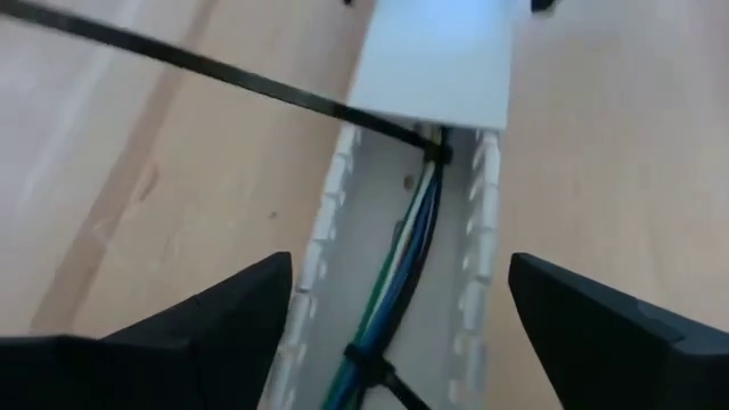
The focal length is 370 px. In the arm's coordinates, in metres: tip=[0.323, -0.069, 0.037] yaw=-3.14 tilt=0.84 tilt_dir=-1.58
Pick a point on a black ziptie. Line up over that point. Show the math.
Black ziptie: pixel (435, 149)
Spot straight below the gripper: (391, 308)
Gap right in the picture ≈ 0.021 m
Gap up in the picture ≈ 0.068 m
Picture right, in the arm's axes = (cos(yaw), sin(yaw)) = (cos(-3.14), sin(-3.14)) = (-1.000, -0.002)
Picture up, in the arm's axes = (-sin(yaw), cos(yaw)) = (0.002, -1.000)
Move = gap right × picture right + gap up × picture up = 0.021 × (-1.000, -0.002) + 0.068 × (0.002, -1.000) = (-0.021, -0.068) m
Goal = tip + move = (0.323, -0.069) + (-0.021, -0.068) = (0.302, -0.137) m
Length of the move = √((-0.021)² + (-0.068)²) = 0.071 m
Already lined up (within 0.02 m)? 0.071 ≥ 0.02, so no
